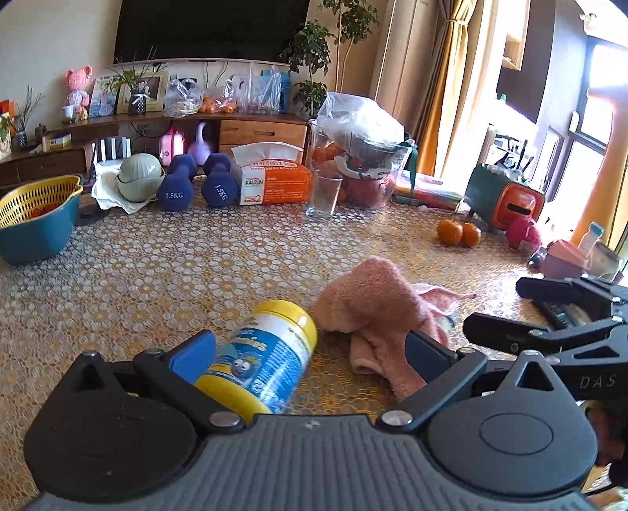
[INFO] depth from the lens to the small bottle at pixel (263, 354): 18.7 centimetres
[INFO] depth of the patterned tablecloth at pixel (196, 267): 34.8 centimetres
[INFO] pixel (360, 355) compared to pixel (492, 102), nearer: pixel (360, 355)
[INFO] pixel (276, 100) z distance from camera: 157.4 centimetres
